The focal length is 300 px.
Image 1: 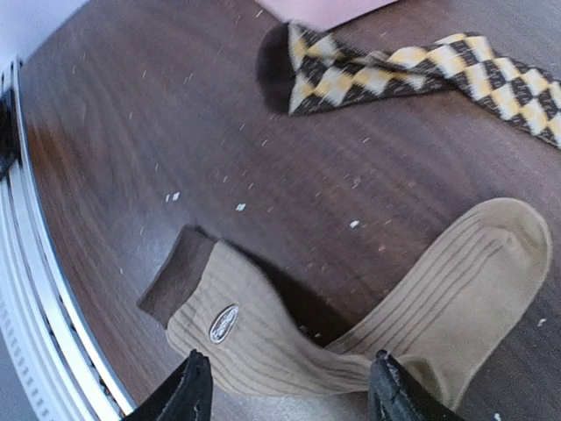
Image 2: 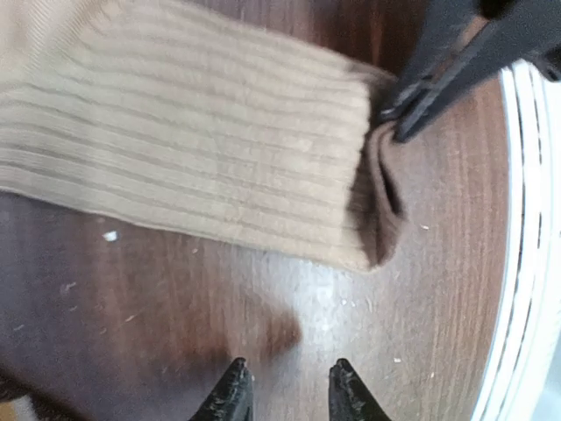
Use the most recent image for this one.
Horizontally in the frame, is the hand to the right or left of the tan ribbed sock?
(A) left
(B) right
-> (B) right
